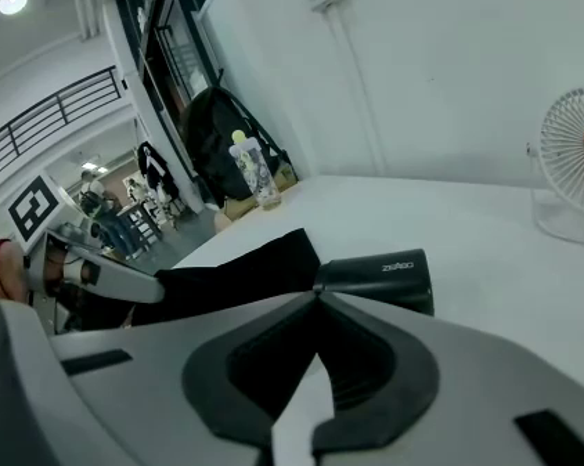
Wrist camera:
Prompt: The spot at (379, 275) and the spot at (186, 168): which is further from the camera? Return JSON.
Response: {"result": "spot at (186, 168)"}

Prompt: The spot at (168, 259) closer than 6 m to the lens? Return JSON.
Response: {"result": true}

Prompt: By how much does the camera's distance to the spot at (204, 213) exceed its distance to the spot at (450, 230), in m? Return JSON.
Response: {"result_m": 3.2}

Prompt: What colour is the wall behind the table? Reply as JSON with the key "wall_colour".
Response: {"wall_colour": "white"}

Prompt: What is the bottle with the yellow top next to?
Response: The bottle is next to a black backpack.

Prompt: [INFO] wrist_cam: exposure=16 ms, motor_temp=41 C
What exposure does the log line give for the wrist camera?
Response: The log gives an exposure of 16 ms.

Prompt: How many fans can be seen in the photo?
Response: One fan

